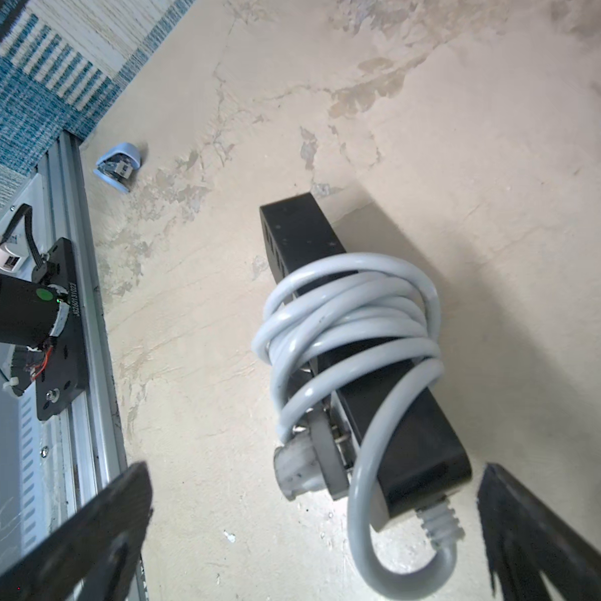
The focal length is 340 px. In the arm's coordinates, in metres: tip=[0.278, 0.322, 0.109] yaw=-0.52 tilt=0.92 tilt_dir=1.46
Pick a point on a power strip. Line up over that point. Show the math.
Power strip: at (299, 234)
Going straight down, the gripper lands at: (357, 478)
Offset right in the picture ≈ -0.031 m
Offset up in the picture ≈ 0.104 m
Picture right, in the arm's axes = (cos(yaw), sin(yaw)) = (cos(-0.52), sin(-0.52)) = (0.868, -0.497)
Picture up, in the arm's axes = (-sin(yaw), cos(yaw)) = (0.497, 0.868)
Move = offset right · picture right + offset up · picture up = -0.031 · (0.868, -0.497) + 0.104 · (0.497, 0.868) = (0.025, 0.106) m
Goal = tip + move = (0.278, 0.322) + (0.025, 0.106) = (0.303, 0.428) m
Length of the move = √(0.025² + 0.106²) = 0.109 m
Lined up before the move (within 0.02 m)? 0.109 ≥ 0.02, so no
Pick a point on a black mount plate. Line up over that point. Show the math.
Black mount plate: at (67, 333)
Going straight down, the gripper lands at: (357, 478)
Offset right in the picture ≈ -0.343 m
Offset up in the picture ≈ 0.103 m
Picture right, in the arm's axes = (cos(yaw), sin(yaw)) = (cos(-0.52), sin(-0.52)) = (0.868, -0.497)
Picture up, in the arm's axes = (-sin(yaw), cos(yaw)) = (0.497, 0.868)
Move = offset right · picture right + offset up · picture up = -0.343 · (0.868, -0.497) + 0.103 · (0.497, 0.868) = (-0.247, 0.260) m
Goal = tip + move = (0.278, 0.322) + (-0.247, 0.260) = (0.031, 0.582) m
Length of the move = √((-0.247)² + 0.260²) = 0.359 m
Lined up before the move (within 0.02 m)? 0.359 ≥ 0.02, so no
